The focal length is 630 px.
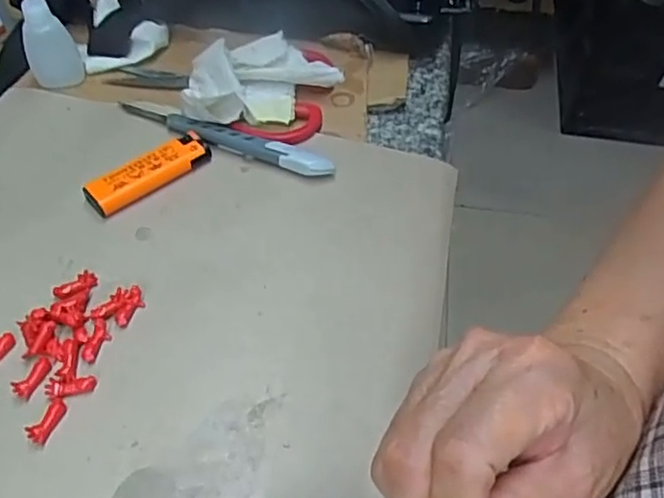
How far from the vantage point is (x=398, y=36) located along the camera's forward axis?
489mm

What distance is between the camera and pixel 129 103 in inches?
17.79

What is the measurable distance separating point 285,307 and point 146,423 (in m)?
0.09

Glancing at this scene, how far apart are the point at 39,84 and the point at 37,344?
0.23 metres

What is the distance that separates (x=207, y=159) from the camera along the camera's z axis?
41.4 centimetres

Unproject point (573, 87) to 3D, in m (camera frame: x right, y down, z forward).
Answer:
(0.607, -0.407, 1.593)

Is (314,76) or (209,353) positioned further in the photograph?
(314,76)

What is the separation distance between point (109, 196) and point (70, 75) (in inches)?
5.63

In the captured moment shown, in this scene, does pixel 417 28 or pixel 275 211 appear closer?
pixel 275 211

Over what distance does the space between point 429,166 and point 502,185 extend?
49.52 inches

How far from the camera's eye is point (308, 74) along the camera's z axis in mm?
444

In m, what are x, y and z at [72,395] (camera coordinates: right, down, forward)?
(-0.130, 0.073, 0.314)

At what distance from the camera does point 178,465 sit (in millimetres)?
295

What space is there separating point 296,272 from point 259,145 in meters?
0.10

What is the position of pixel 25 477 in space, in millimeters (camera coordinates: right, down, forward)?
(-142, 106, 290)

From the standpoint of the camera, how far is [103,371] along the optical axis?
324 mm

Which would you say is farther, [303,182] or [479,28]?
[479,28]

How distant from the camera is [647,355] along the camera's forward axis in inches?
10.31

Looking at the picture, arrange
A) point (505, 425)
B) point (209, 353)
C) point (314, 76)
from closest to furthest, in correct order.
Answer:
point (505, 425), point (209, 353), point (314, 76)

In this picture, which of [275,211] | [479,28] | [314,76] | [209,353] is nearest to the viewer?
[209,353]

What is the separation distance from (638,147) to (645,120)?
0.256 feet

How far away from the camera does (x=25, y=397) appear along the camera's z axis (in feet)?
1.03

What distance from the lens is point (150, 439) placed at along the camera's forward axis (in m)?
0.30
